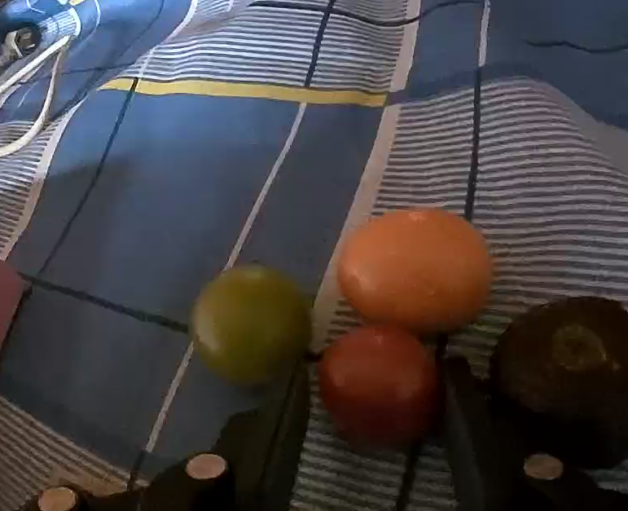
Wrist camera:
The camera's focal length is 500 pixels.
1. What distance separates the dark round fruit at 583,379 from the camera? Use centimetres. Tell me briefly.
The estimated depth of the dark round fruit at 583,379 from the camera is 9.3 centimetres.
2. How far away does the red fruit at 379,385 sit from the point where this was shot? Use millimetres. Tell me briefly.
The red fruit at 379,385 appears at a camera distance of 107 millimetres.
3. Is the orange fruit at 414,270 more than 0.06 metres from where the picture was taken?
yes
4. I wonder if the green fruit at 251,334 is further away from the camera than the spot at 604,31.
no
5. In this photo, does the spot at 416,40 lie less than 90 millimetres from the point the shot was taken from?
no
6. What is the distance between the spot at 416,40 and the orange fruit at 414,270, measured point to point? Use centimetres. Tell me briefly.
The spot at 416,40 and the orange fruit at 414,270 are 12.5 centimetres apart.
